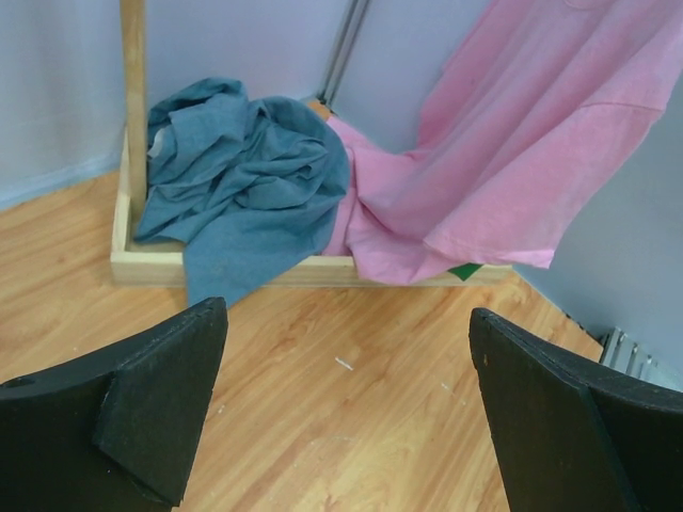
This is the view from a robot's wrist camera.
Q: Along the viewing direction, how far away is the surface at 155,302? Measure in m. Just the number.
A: 0.486
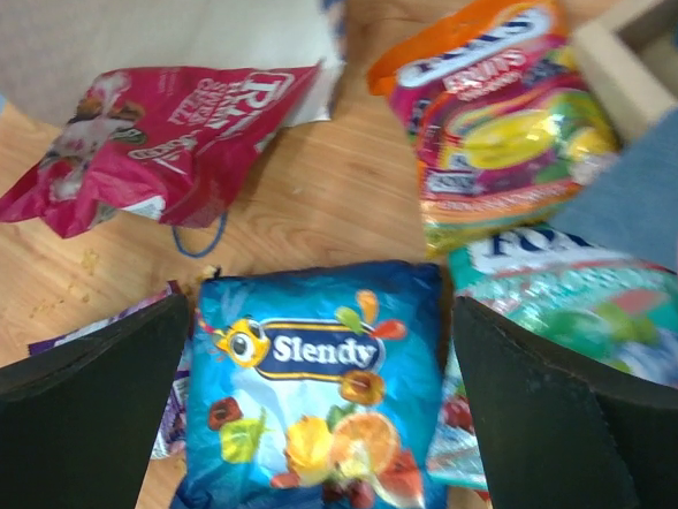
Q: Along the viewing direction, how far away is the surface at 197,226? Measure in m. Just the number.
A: 0.302
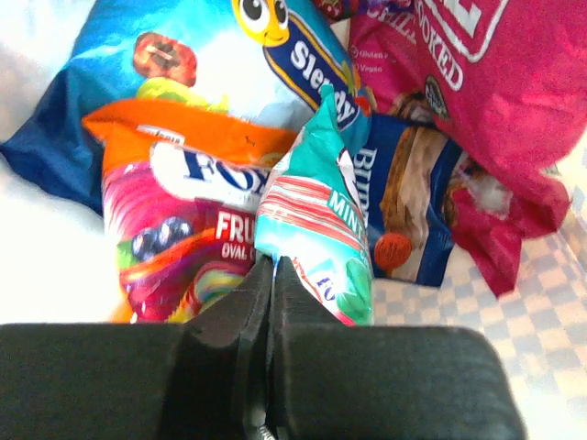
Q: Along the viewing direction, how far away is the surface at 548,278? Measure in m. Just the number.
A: 0.194
